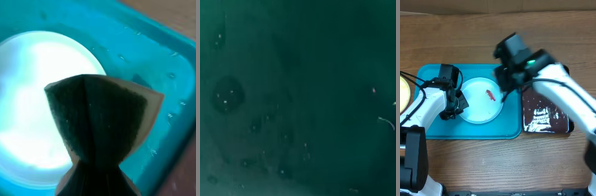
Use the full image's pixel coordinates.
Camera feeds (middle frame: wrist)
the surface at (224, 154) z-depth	9.9 centimeters
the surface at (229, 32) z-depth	9.1 centimeters
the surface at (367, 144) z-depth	9.2 centimeters
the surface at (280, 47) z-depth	9.0 centimeters
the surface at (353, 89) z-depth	8.9 centimeters
